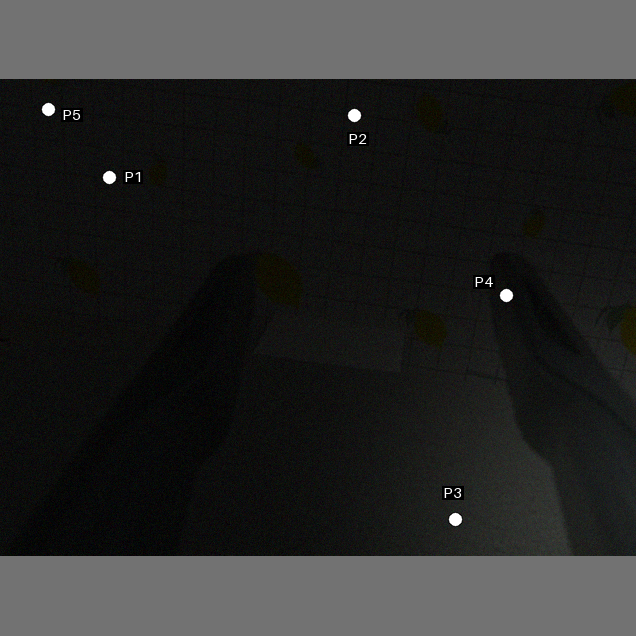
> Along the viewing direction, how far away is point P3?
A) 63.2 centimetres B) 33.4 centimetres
B)
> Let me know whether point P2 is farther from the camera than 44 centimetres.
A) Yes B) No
A)
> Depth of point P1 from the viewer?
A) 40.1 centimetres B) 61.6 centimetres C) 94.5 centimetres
C)
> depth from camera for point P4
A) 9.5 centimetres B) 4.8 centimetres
A)
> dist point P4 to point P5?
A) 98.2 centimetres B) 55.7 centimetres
A)
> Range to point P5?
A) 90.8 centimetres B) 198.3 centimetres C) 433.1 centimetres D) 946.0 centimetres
A)
